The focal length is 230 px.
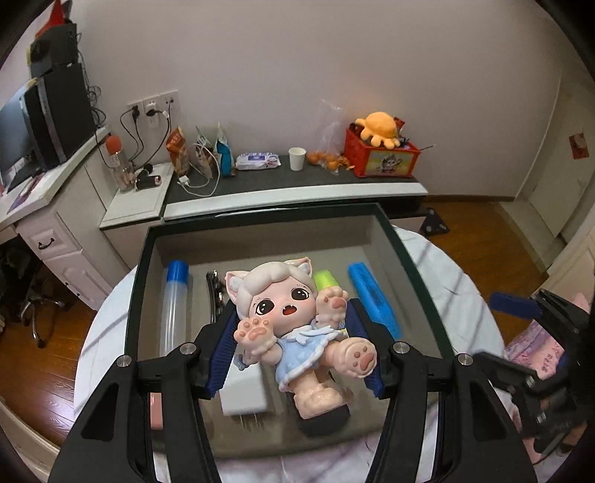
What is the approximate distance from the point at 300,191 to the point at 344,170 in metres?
0.280

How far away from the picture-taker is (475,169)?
54.23 inches

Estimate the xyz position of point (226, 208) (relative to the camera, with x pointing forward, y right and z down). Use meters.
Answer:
(0.793, -0.235, -0.130)

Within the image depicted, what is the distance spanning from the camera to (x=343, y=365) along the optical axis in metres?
0.075

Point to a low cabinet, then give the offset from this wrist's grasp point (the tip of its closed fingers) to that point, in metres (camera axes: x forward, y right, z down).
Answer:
(298, 186), offset (0.765, 0.024, -0.267)

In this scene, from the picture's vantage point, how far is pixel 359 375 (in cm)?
7.2

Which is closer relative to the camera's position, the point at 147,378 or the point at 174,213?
the point at 147,378

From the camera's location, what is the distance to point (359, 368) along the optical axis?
0.233ft

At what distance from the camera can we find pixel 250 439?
5.64 inches

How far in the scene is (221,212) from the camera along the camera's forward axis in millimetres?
799

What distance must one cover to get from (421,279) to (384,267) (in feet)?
0.211

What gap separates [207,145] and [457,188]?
1.835 meters

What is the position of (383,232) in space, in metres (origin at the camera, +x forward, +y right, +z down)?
(0.261, 0.110, -0.014)

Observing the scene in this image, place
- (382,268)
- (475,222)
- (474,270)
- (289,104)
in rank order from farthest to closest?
(475,222), (474,270), (289,104), (382,268)

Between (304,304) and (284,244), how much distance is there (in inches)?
6.87

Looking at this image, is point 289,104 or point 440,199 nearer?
point 289,104

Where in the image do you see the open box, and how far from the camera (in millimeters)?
(260, 219), 253 millimeters

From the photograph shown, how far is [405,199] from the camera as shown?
0.964 m

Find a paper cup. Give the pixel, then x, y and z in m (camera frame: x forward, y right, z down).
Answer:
(296, 159), at (0.930, 0.020, -0.364)

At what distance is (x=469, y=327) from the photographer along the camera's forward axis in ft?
0.704

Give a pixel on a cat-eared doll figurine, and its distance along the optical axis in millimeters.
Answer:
[294,327], 98 millimeters

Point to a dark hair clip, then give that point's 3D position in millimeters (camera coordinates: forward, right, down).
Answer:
[216,294], at (225, -79, 51)

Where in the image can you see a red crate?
(383, 158)
